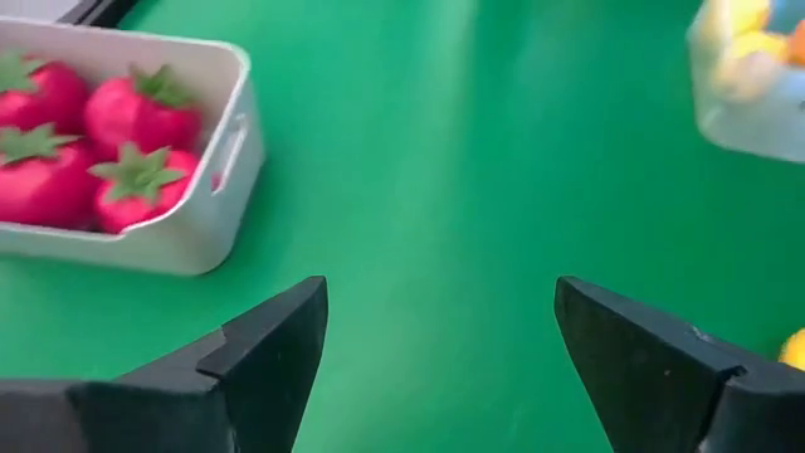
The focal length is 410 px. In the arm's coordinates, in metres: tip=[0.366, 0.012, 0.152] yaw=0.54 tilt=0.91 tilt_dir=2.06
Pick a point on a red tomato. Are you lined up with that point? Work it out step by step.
Red tomato: pixel (141, 112)
Going straight down, the gripper lands at: (408, 402)
Error right in the picture ~ -0.173 m
Error up in the picture ~ 0.156 m
Picture right, in the arm's axes = (cos(yaw), sin(yaw)) = (cos(0.54), sin(0.54)) = (0.858, 0.514)
Picture up, in the arm's axes = (-sin(yaw), cos(yaw)) = (-0.514, 0.858)
Move = error right * picture right + error up * picture up = -0.173 * (0.858, 0.514) + 0.156 * (-0.514, 0.858) = (-0.229, 0.045) m
Target = tip + move = (0.366, 0.012) + (-0.229, 0.045) = (0.137, 0.057) m
Distance to move = sqrt((-0.229)**2 + 0.045**2) = 0.233 m
Lined up (within 0.02 m)? 0.233 >= 0.02, so no
